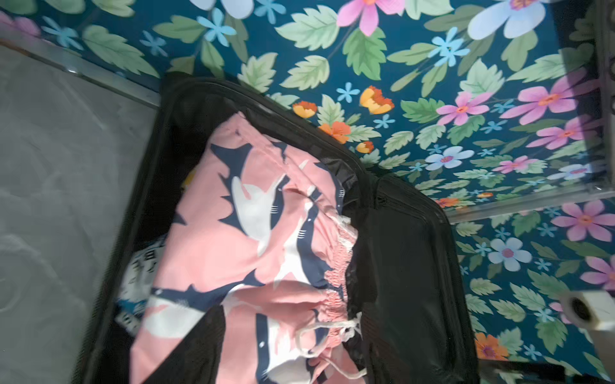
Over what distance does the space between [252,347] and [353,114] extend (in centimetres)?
32.6

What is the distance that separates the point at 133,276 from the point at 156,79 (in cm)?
25.4

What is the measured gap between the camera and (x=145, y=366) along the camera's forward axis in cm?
15.3

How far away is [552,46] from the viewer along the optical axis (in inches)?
9.90

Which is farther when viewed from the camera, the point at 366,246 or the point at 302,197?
the point at 366,246

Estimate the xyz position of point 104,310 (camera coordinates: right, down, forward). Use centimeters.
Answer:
(-13.7, 7.8, 15.3)

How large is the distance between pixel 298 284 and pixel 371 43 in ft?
0.916

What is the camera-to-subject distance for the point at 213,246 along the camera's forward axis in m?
0.180

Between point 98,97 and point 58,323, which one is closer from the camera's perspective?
point 58,323

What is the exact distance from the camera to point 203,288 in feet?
0.564

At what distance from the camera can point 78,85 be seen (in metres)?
0.261

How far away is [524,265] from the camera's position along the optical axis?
1.891ft

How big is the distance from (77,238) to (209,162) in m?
0.167

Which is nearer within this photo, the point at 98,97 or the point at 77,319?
the point at 77,319

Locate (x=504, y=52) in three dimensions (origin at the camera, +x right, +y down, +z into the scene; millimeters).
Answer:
(251, -159, 260)

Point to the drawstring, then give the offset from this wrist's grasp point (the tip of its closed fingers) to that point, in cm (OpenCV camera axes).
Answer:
(332, 327), offset (4.2, 9.7, 16.0)

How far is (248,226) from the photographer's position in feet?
0.674

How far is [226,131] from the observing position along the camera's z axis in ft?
0.686
